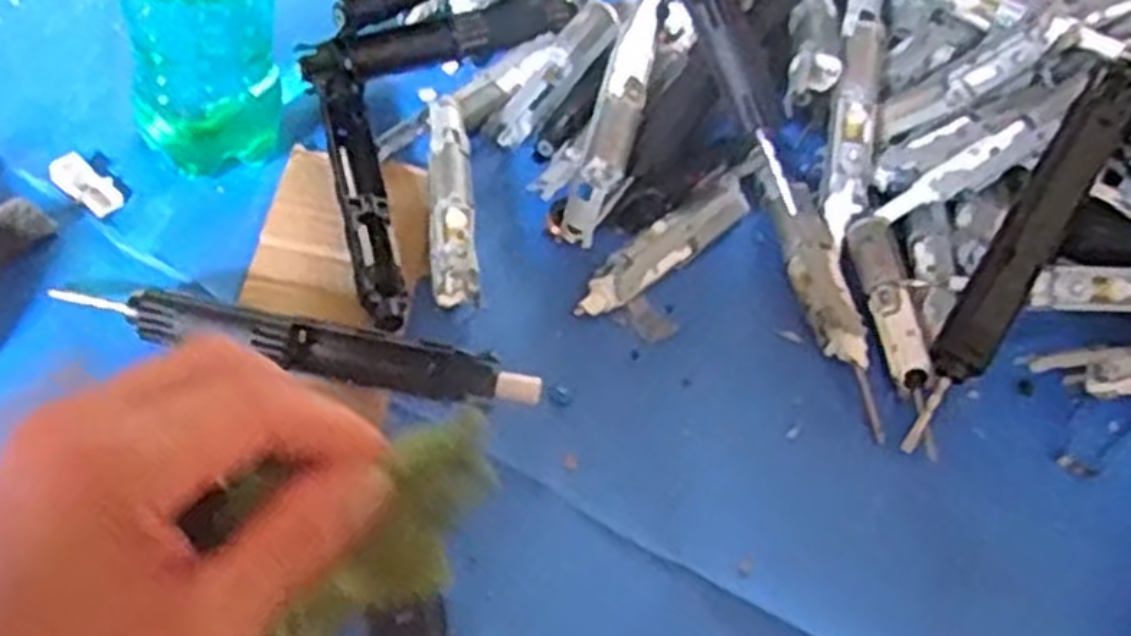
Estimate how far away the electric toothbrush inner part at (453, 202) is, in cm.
45.1
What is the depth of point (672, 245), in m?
0.44
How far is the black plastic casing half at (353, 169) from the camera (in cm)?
45.5
